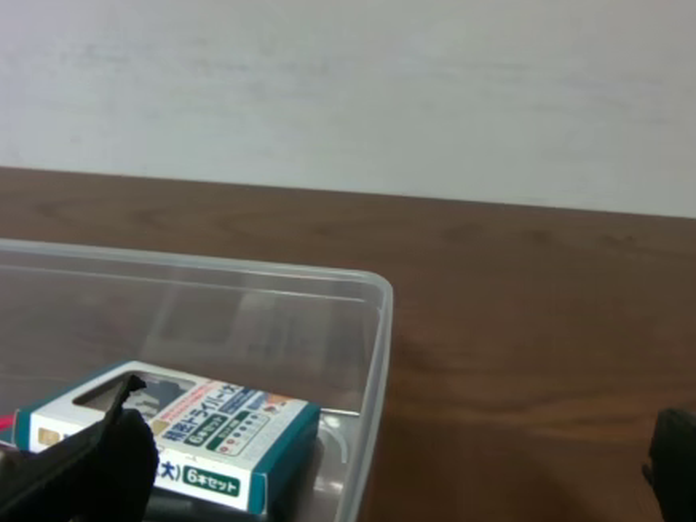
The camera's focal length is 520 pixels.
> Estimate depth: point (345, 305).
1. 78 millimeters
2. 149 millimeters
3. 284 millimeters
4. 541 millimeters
3
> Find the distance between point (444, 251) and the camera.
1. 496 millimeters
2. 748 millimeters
1
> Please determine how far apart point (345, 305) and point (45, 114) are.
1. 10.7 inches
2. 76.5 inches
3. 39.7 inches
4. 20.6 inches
4
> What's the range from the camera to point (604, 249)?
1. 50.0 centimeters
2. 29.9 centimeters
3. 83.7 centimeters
1
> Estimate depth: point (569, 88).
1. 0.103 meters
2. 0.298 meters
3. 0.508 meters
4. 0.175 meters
3
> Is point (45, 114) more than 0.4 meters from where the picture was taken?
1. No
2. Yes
2
